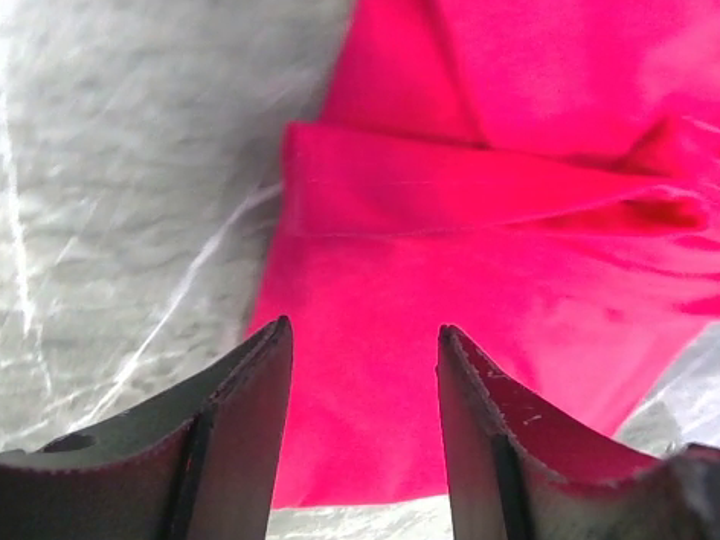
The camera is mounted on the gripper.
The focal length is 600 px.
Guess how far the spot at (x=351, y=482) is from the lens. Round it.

10 inches

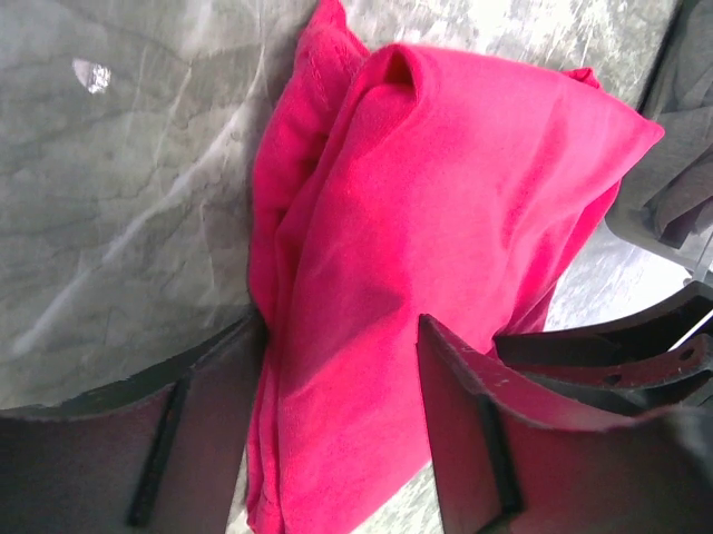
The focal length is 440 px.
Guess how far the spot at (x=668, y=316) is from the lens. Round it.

9 inches

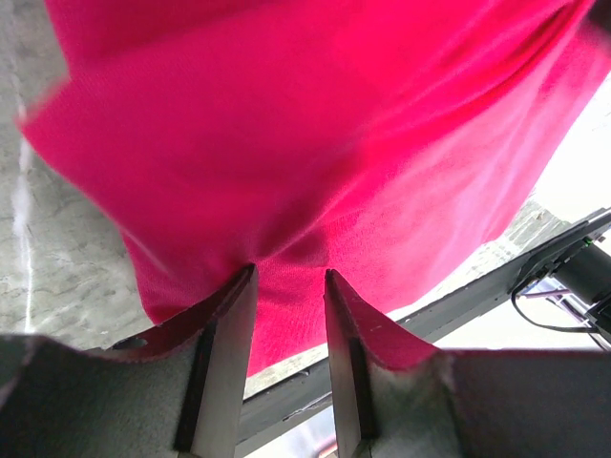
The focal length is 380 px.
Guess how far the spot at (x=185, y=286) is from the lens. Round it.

5 inches

